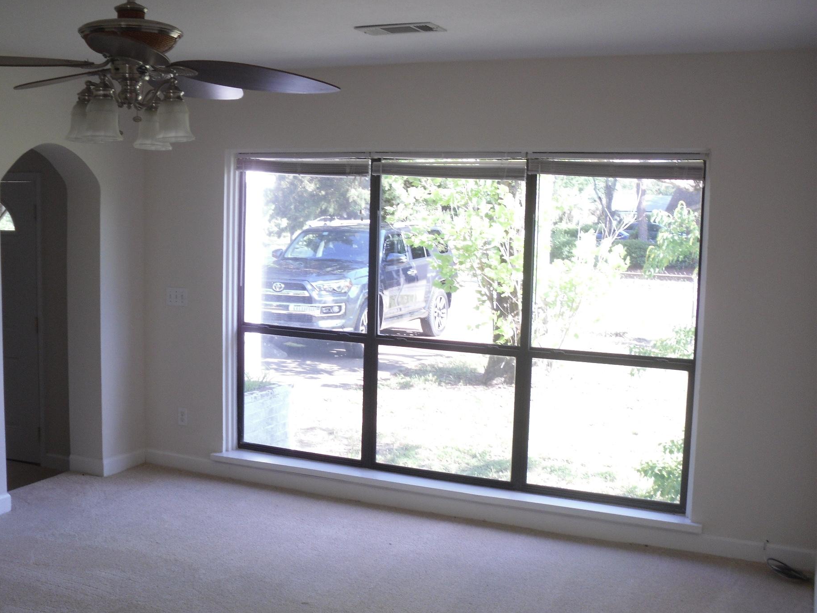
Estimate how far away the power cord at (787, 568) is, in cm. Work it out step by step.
Opposite edges: (764, 541), (811, 580)
True size: about 28.6 cm
Size in pixels = sqrt((811 - 764)^2 + (580 - 541)^2) = 61 px
Focal length: about 930 px
Distance from the camera = focal length * true size / size in pixels = 930 * 28.6 / 61 = 436.0 cm
